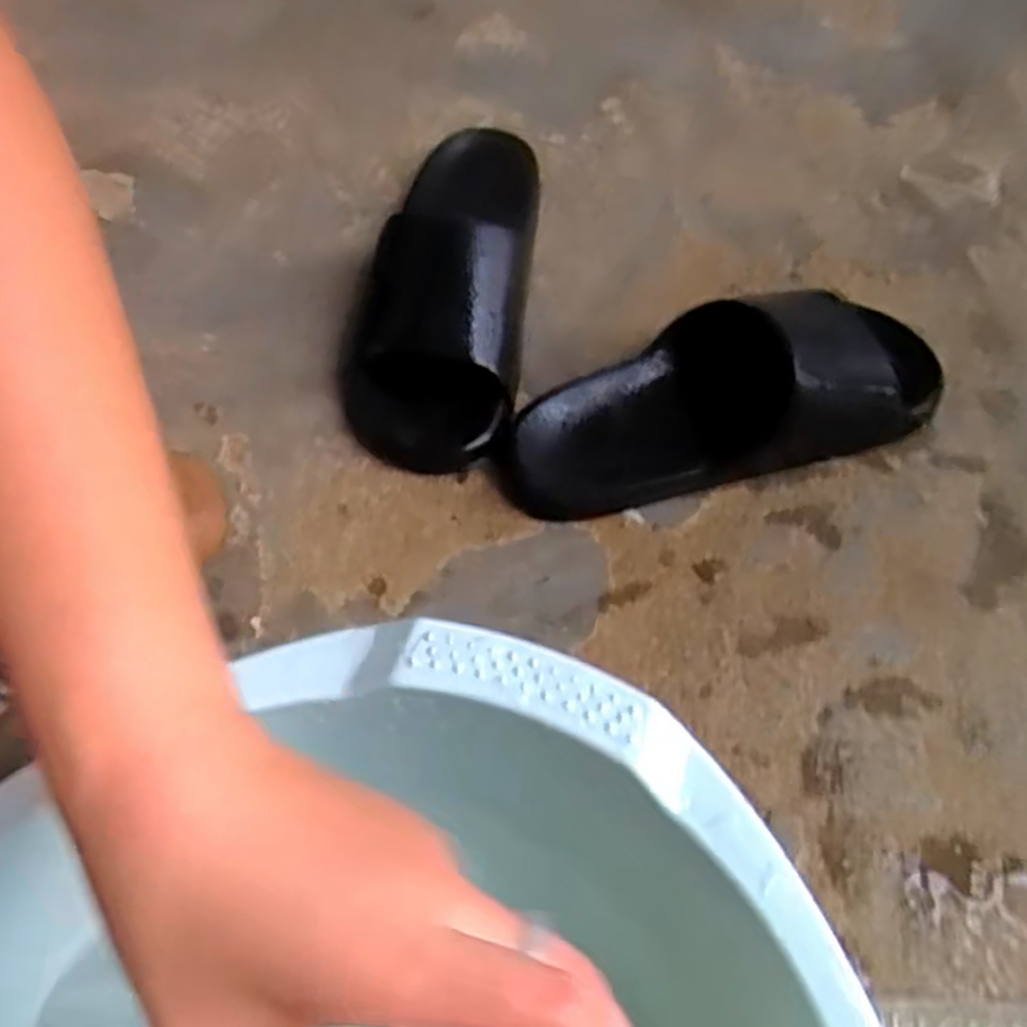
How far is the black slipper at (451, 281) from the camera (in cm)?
57.8
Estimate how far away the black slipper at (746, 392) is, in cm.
54.0
